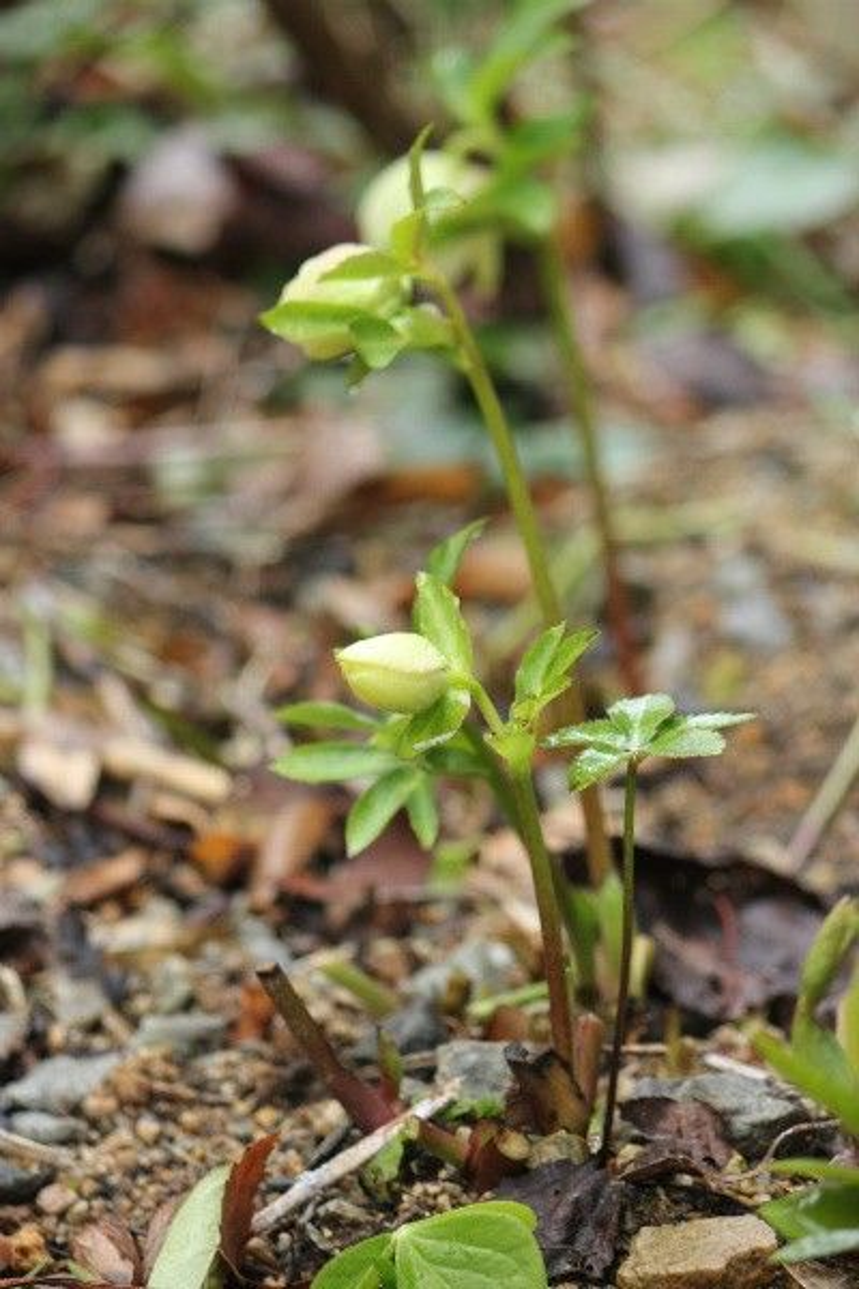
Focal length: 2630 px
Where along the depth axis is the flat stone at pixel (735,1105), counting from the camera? Looks like 63.3cm.
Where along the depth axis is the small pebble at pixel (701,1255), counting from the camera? Looks like 58.2cm.
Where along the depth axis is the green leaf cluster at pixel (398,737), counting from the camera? Looks like 62.5cm.
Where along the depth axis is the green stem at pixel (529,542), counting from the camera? Looks like 66.6cm.
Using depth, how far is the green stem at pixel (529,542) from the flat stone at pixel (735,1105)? Around 14.9cm, point to point.
